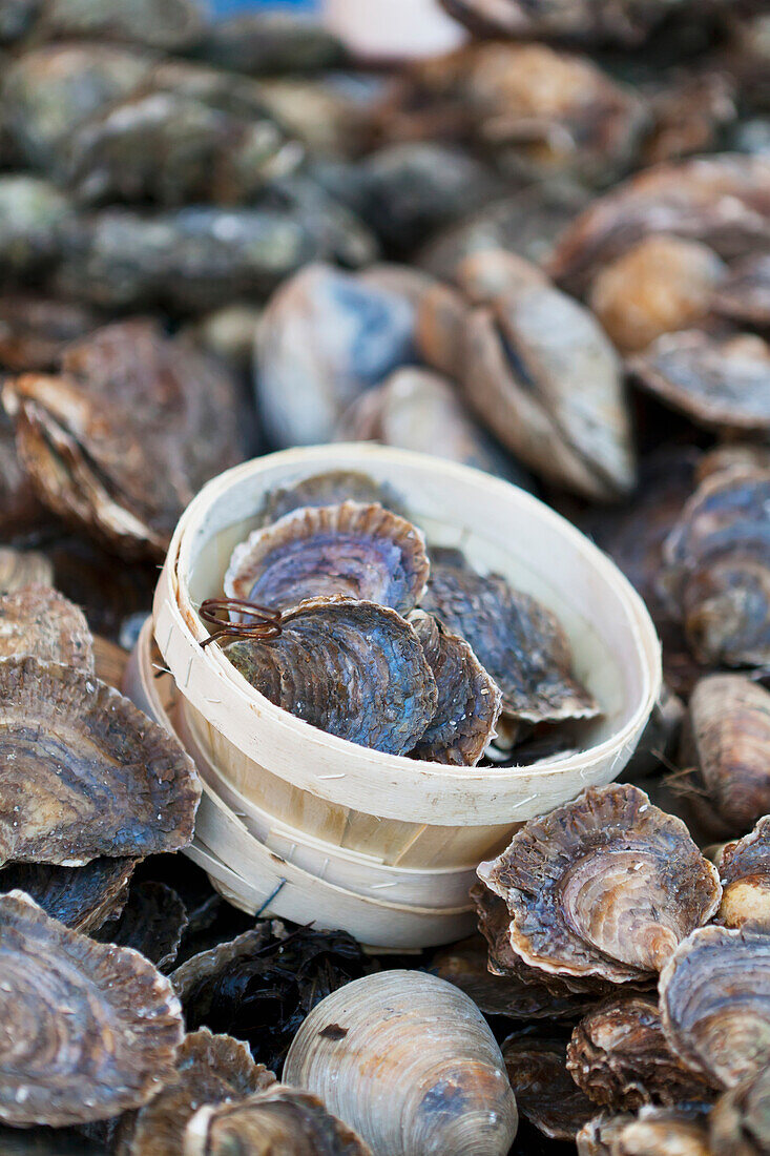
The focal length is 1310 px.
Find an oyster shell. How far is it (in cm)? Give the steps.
Position in the image: (602, 886)
Opposite edges: (492, 890), (715, 874)
Size in pixels = √((715 - 492)² + (890 - 874)²) = 224 px
True size ≈ 7.4 cm
Depth = focal length · true size / size in pixels = 1310 · 7.4 / 224 = 43.3 cm
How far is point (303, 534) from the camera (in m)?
0.506
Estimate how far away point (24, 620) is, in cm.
48.9
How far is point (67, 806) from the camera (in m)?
0.427
